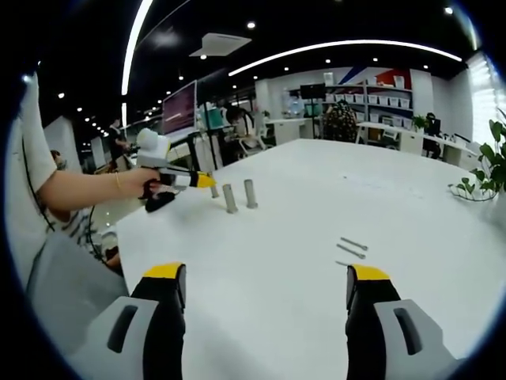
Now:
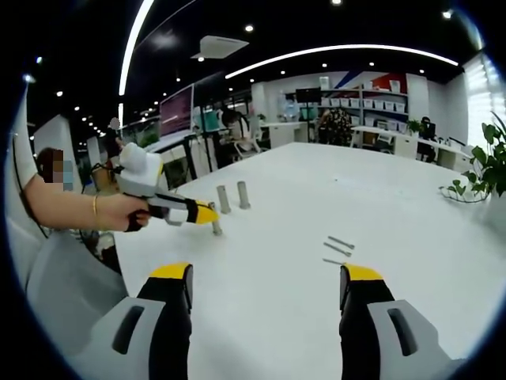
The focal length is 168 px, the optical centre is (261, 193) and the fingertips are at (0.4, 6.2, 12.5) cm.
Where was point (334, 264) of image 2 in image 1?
[346, 266]
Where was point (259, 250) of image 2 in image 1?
[268, 251]
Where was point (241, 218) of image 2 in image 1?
[248, 217]
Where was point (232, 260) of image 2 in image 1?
[238, 260]
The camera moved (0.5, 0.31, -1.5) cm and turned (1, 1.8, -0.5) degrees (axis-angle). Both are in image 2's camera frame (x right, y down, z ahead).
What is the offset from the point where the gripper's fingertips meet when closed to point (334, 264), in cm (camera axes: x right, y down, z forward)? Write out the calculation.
In image 1: (346, 266)
Lens distortion: too large to triangulate
Depth ≈ 22.1 cm
Right of the camera ≈ 11.1 cm
Down from the camera ≈ 10.7 cm
Offset = (right, down, depth) - fingertips = (11.1, 10.7, 22.1) - (0.4, 6.2, 12.5) = (10.7, 4.5, 9.6) cm
Between the fingers? no
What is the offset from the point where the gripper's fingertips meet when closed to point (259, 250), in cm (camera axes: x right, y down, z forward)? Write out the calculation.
In image 1: (268, 251)
Lens distortion: small
Corrected for the turn = (268, 251) rotated by (-1, -1.8, 0.5) degrees = (262, 254)
Disparity in y = 254 - 250 = 4 px, too small to triangulate
Depth ≈ 27.2 cm
Right of the camera ≈ -0.2 cm
Down from the camera ≈ 9.7 cm
Offset = (right, down, depth) - fingertips = (-0.2, 9.7, 27.2) - (0.4, 6.2, 12.5) = (-0.6, 3.5, 14.7) cm
Between the fingers? no
